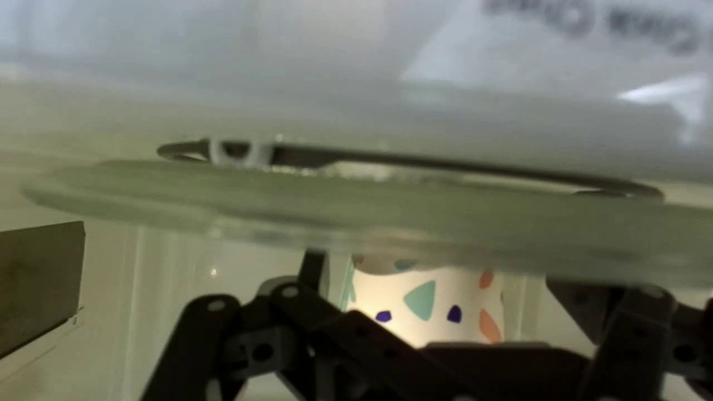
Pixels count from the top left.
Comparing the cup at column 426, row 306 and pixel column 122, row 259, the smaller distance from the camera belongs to the cup at column 426, row 306.
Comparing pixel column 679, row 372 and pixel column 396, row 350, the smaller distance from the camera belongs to pixel column 396, row 350.
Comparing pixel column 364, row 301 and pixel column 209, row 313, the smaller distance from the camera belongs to pixel column 209, row 313.
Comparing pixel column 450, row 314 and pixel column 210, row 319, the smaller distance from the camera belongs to pixel column 210, row 319.
